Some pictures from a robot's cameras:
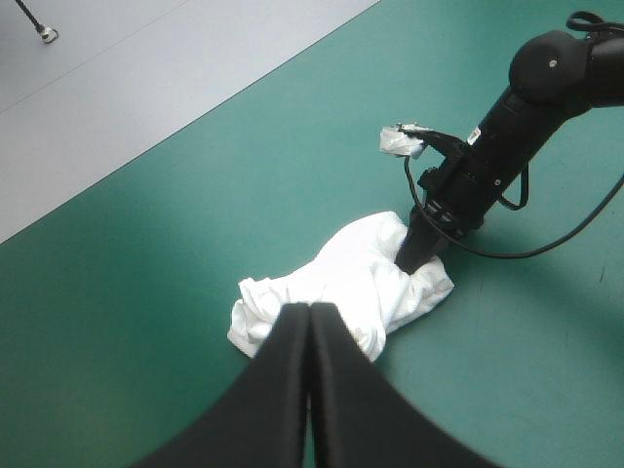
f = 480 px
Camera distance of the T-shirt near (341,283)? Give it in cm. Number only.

47.1

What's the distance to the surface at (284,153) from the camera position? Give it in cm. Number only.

64.3

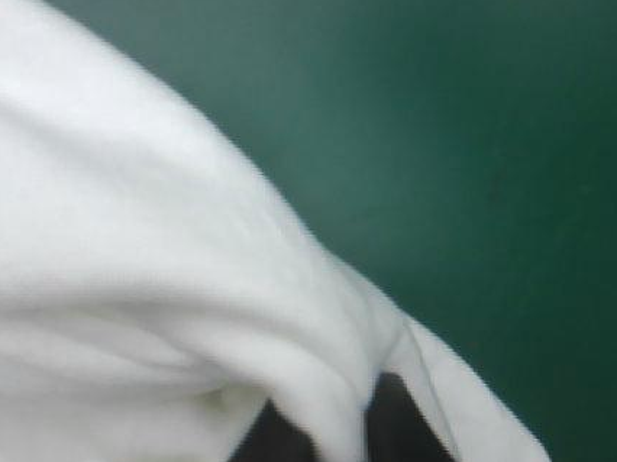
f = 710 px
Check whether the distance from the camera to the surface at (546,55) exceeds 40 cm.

No

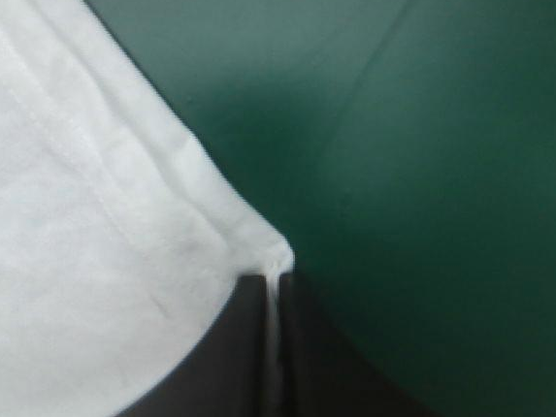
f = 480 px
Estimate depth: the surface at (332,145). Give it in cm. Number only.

9.9

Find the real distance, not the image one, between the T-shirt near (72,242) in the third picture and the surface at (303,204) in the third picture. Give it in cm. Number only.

5.4

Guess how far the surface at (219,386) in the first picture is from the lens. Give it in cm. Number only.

49.8

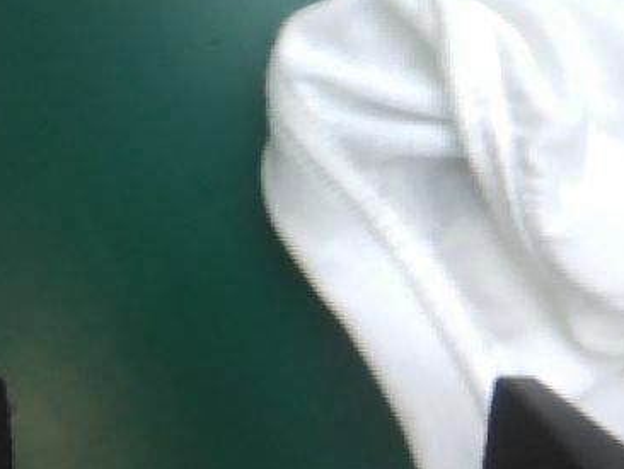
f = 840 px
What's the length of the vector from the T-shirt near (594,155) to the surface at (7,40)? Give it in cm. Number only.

14.2

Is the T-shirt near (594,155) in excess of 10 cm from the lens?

Yes

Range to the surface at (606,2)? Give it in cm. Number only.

19.6

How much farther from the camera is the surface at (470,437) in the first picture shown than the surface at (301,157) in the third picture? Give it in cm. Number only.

32.8

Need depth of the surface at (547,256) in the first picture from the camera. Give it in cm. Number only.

49.9

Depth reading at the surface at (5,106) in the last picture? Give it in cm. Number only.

20.6

